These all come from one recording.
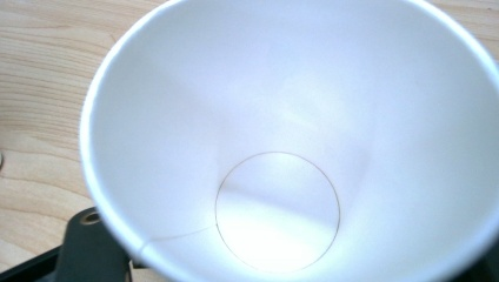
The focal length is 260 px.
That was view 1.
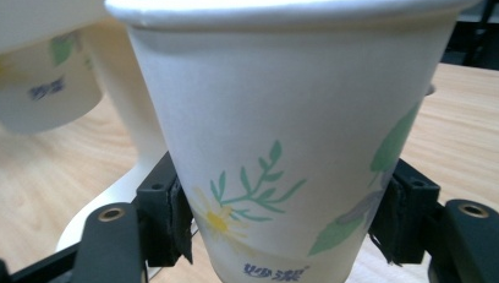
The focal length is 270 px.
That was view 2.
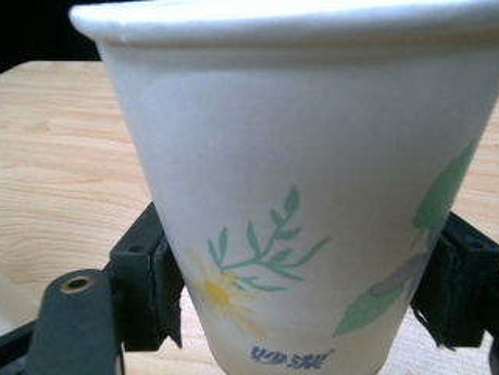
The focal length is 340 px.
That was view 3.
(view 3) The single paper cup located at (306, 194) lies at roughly 46mm from the camera.
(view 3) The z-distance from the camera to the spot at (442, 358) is 148mm.
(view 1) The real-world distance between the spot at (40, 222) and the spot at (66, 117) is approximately 65mm.
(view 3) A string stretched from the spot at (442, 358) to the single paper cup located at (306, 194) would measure 149mm.
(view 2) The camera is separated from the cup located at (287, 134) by 46mm.
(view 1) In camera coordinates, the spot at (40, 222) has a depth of 117mm.
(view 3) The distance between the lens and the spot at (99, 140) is 351mm.
